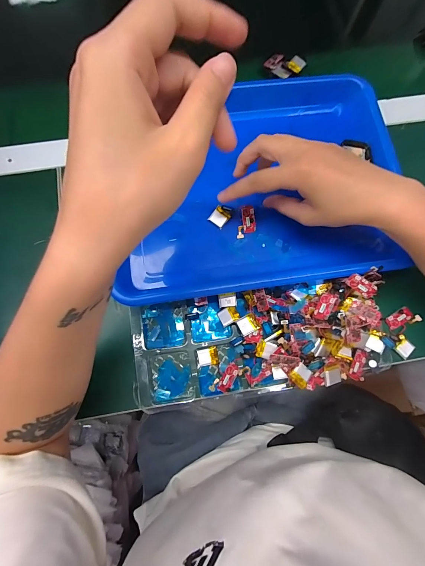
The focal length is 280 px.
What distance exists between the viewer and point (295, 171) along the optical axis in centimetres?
23.9

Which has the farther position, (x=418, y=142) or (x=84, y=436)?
(x=84, y=436)

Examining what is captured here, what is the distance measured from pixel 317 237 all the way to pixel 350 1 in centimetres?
192.8

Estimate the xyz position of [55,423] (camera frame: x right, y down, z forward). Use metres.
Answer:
(-0.119, 0.106, 0.216)

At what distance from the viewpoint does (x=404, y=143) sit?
14.66 inches

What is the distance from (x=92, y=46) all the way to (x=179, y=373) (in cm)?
26.7

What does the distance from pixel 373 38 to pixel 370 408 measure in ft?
6.034

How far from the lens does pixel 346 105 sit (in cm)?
34.9

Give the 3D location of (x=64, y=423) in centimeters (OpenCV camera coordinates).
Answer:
(-11.7, 11.1, 22.5)

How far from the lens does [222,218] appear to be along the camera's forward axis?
12.42 inches

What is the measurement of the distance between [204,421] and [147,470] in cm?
11.3

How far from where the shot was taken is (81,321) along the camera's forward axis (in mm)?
163

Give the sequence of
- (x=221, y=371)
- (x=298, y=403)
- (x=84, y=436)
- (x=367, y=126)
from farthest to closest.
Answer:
1. (x=84, y=436)
2. (x=298, y=403)
3. (x=367, y=126)
4. (x=221, y=371)

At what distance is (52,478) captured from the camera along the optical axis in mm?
200

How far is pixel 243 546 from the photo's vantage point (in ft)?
0.634

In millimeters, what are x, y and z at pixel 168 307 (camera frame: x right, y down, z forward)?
(-48, 27, 311)

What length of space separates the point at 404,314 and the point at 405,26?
1650mm

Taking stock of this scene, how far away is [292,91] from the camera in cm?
35.5

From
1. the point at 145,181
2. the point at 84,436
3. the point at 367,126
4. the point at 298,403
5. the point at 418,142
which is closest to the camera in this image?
the point at 145,181

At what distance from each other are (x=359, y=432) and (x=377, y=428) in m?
0.023

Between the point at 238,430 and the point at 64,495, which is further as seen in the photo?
the point at 238,430

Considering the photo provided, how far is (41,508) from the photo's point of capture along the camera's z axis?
0.182 m

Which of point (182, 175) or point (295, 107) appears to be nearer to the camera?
point (182, 175)
